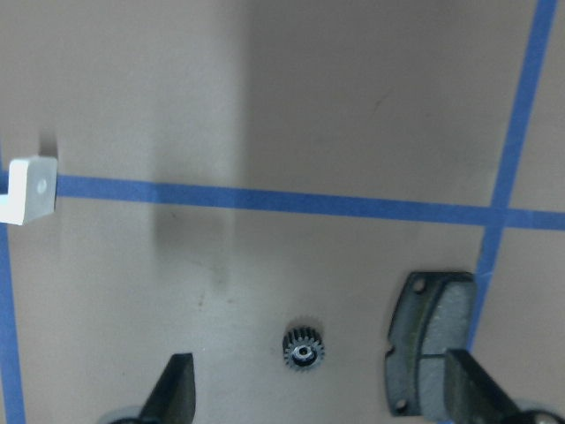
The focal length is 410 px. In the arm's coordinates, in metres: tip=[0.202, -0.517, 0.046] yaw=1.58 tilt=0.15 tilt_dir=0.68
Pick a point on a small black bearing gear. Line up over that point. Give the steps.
Small black bearing gear: pixel (303, 346)
Spot straight below the gripper: (299, 299)
Error right in the image ≈ 0.001 m
Error up in the image ≈ -0.023 m
Image right, in the arm's axes = (cos(yaw), sin(yaw)) = (cos(1.58), sin(1.58)) = (-0.009, 1.000)
Image up, in the arm's axes = (-sin(yaw), cos(yaw)) = (-1.000, -0.009)
Move = error right × image right + error up × image up = 0.001 × (-0.009, 1.000) + (-0.023) × (-1.000, -0.009) = (0.023, 0.001) m
Target = tip + move = (0.202, -0.517) + (0.023, 0.001) = (0.225, -0.516) m
Distance to move = √(0.023² + 0.001²) = 0.023 m
Lined up before the move (within 0.02 m)? 0.023 ≥ 0.02, so no
